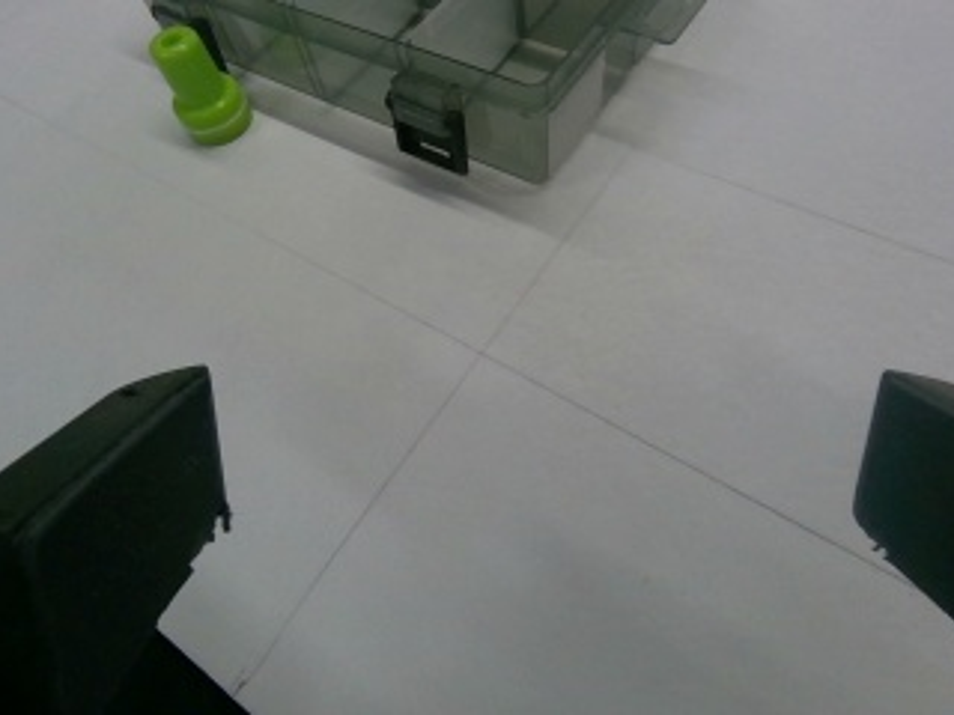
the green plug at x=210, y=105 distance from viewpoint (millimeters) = 237
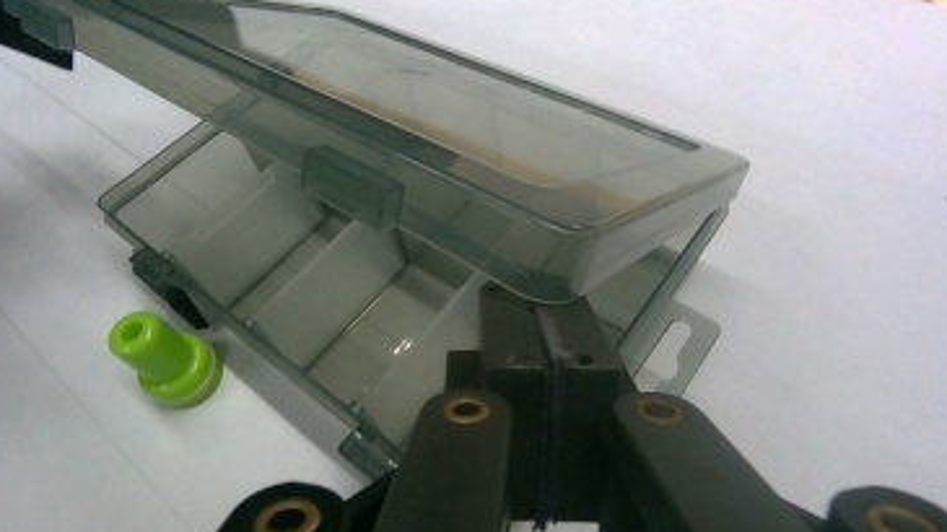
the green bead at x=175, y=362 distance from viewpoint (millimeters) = 196
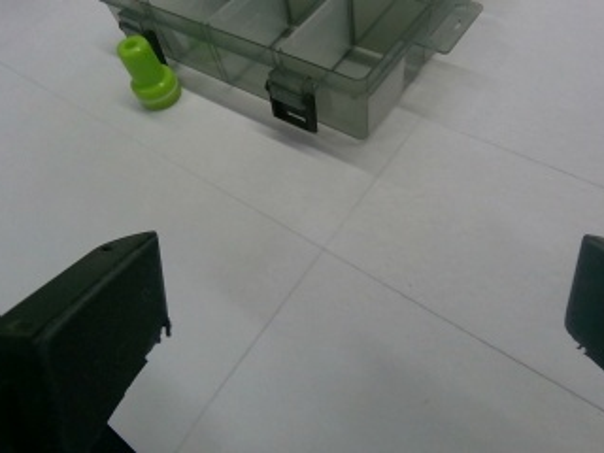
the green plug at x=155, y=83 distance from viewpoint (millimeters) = 236
